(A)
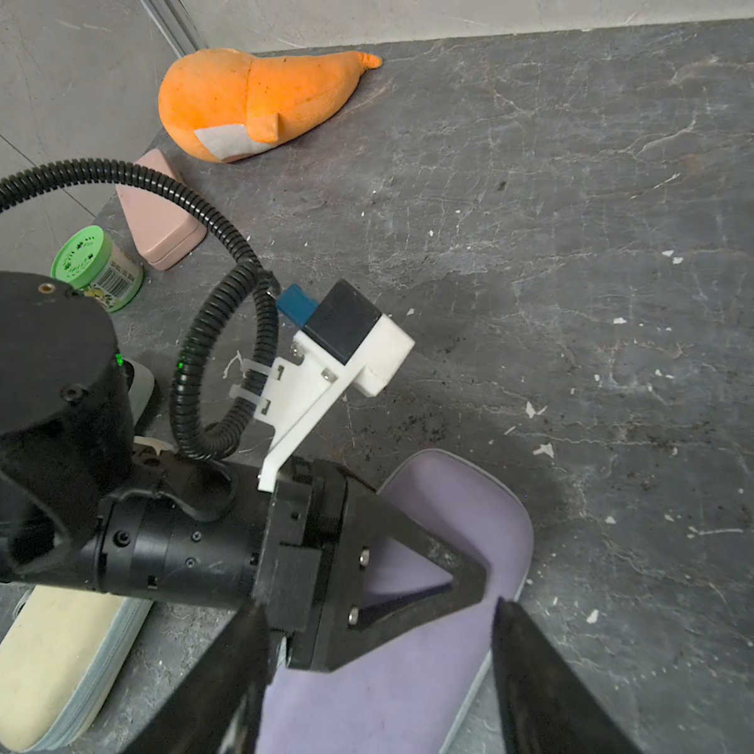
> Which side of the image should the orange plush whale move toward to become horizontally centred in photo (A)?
right
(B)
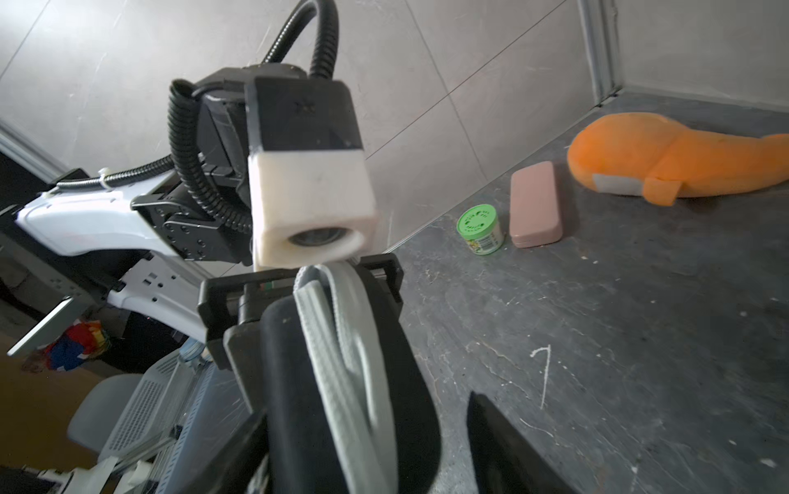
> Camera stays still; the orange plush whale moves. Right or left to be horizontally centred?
left
